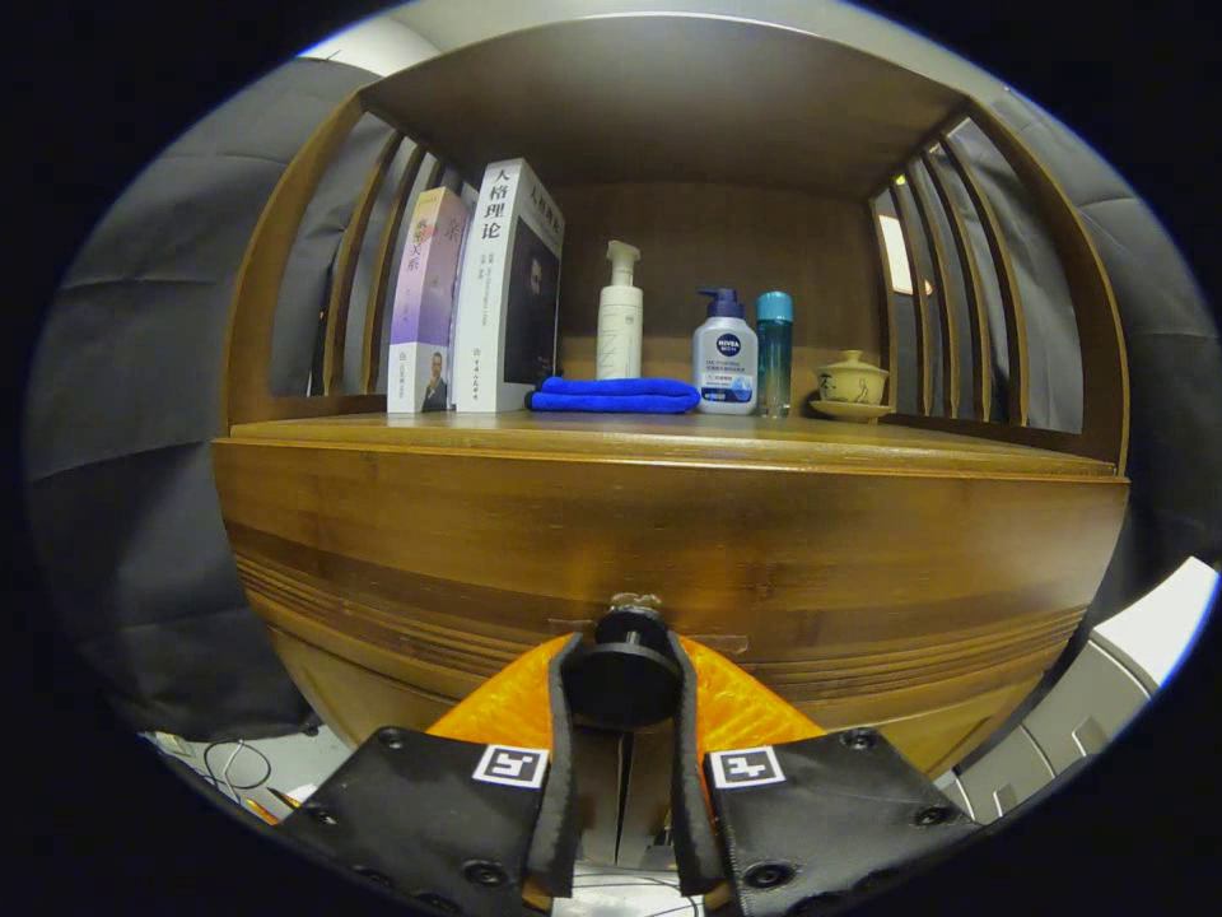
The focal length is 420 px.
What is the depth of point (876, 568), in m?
0.129
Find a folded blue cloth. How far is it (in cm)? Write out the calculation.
Pixel: (614, 395)
Edges: (531, 395), (699, 395)
Size in pixels = 699 − 531 = 168 px
Physical size ≈ 13.5 cm
Depth = focal length × physical size / size in pixels = 420 × 13.5 / 168 = 33.8 cm
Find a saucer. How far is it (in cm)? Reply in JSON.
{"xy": [852, 412], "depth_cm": 37.1}
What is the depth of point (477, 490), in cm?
14.6
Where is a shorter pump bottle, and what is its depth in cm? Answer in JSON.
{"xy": [726, 357], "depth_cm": 36.1}
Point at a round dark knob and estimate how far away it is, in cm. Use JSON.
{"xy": [625, 683], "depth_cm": 10.9}
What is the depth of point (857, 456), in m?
0.127
